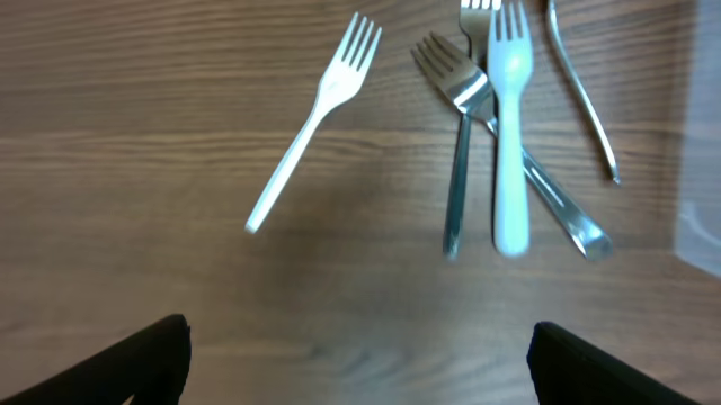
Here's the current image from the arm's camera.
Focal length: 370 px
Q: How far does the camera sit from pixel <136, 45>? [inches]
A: Approx. 11.0 in.
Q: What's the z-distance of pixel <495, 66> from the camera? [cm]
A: Approx. 22.2 cm.
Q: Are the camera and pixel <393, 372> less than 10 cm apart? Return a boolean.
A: False
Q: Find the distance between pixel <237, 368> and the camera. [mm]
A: Approx. 290 mm.
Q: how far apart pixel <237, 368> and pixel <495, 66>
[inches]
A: Approx. 11.4 in.
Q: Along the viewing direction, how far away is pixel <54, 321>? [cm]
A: Approx. 31.2 cm.
